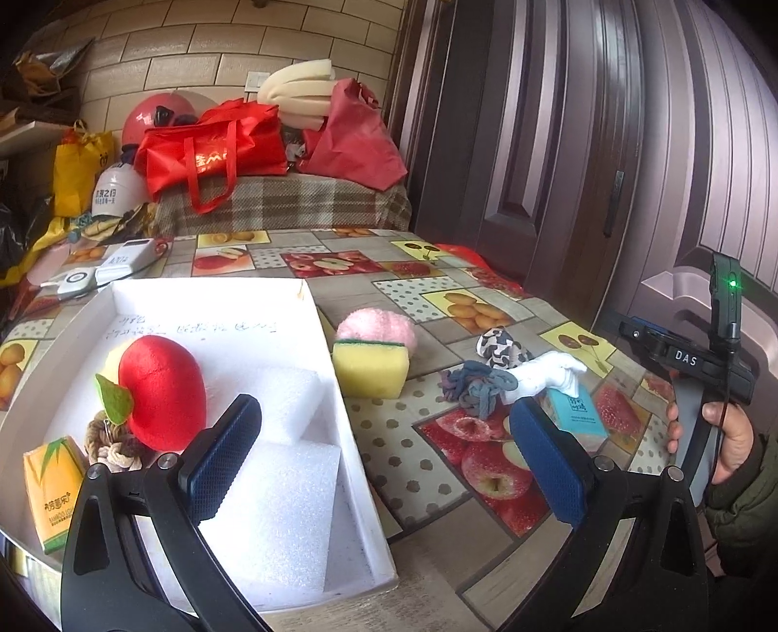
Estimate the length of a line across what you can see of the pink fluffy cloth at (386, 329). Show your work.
Actual size ≈ 6.4 cm
Endpoints: (343, 320), (415, 336)
Size in pixels = √((415 − 343)² + (336 − 320)²) = 74 px
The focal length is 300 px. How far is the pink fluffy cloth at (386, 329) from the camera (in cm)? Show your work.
Depth = focal length × actual size ÷ size in pixels = 300 × 6.4 ÷ 74 = 25.9 cm
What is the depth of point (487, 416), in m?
0.237
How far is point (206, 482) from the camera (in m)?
0.063
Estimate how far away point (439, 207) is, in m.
0.939
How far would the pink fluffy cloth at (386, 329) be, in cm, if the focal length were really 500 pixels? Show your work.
Depth = focal length × actual size ÷ size in pixels = 500 × 6.4 ÷ 74 = 43.2 cm
